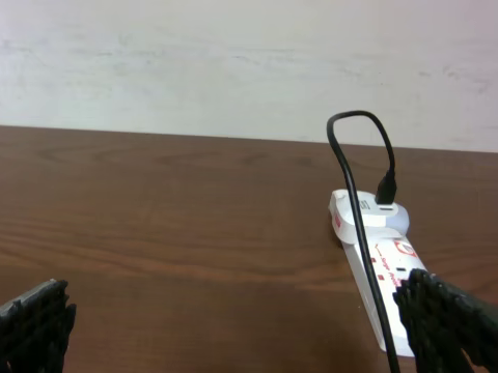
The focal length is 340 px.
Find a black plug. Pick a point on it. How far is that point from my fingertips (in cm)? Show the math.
Where the fingertips would meet: at (224, 308), depth ≈ 9.5 cm
Black plug: at (386, 193), depth ≈ 33.7 cm
Forward = object depth - fingertip depth = 33.7 - 9.5 = 24.2 cm
Right of the fingertips ≈ 16.2 cm
Down from the fingertips ≈ -2.6 cm
Distance = √(forward² + right² + down²) = √(24.2² + 16.2² + (-2.6)²) = 29.2 cm
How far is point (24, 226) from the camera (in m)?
0.380
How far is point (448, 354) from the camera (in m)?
0.070
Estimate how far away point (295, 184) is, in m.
0.471
